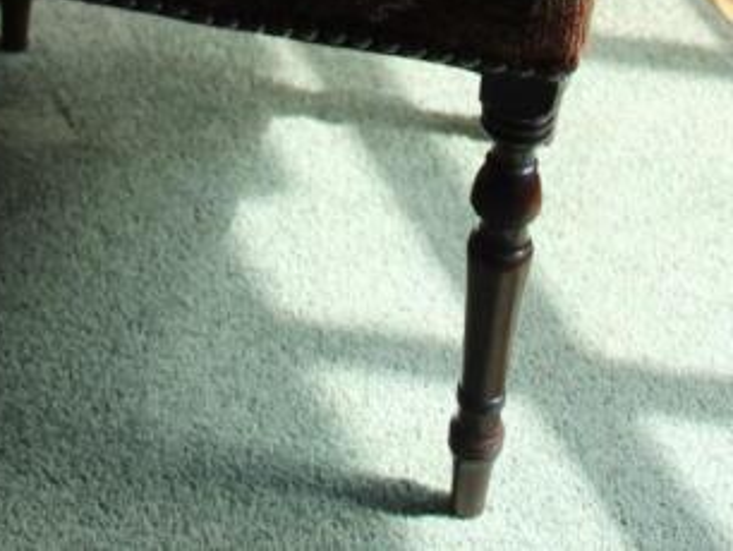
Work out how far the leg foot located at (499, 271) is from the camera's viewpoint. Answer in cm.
156 centimeters

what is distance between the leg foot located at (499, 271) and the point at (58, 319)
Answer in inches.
12 inches

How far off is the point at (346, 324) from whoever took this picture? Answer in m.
1.78 meters

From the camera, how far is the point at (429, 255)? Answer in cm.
184 centimeters

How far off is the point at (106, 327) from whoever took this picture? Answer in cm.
176 centimeters

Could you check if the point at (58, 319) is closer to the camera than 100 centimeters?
no

